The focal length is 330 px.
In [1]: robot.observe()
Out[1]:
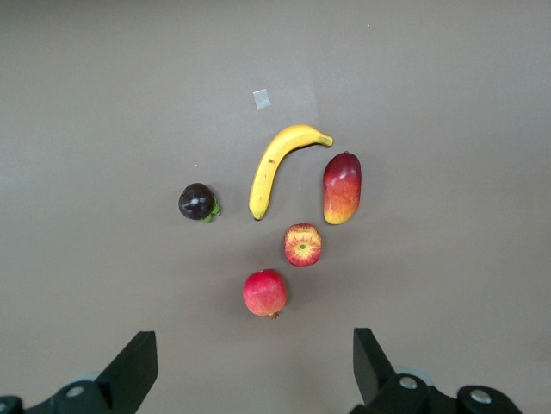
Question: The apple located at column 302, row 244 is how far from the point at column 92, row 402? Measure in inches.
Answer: approx. 18.2 in

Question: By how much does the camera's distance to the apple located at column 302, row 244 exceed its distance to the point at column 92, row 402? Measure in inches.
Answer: approx. 17.8 in

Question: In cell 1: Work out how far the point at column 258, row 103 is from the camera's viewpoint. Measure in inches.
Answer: approx. 22.7 in

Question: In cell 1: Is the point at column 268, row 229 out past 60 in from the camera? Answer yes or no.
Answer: no

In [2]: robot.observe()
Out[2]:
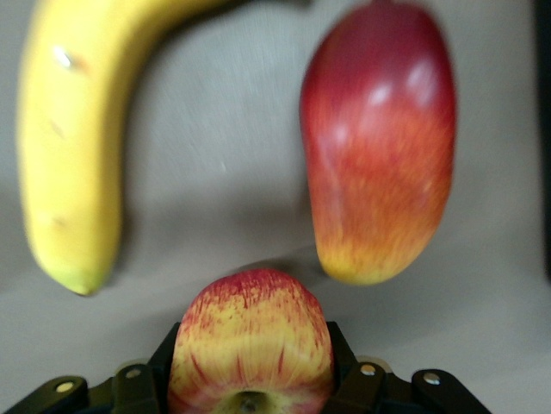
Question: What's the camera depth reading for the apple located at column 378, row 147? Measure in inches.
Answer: approx. 4.8 in

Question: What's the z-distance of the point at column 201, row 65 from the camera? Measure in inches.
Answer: approx. 6.5 in

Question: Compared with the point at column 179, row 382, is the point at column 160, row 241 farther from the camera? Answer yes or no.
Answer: yes

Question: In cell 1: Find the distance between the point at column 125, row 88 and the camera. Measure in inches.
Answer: approx. 22.7 in

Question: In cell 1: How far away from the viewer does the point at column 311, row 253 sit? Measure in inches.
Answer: approx. 21.6 in

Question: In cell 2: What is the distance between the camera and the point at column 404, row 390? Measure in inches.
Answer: approx. 4.2 in

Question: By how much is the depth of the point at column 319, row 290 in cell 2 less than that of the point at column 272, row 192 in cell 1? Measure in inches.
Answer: 16.1 in

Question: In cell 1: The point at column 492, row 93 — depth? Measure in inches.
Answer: approx. 22.4 in

